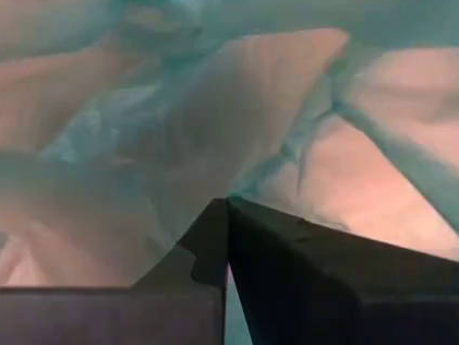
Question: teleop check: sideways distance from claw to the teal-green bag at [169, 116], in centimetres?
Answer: left 2.4

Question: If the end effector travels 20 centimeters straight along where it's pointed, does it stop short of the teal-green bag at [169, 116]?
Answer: no

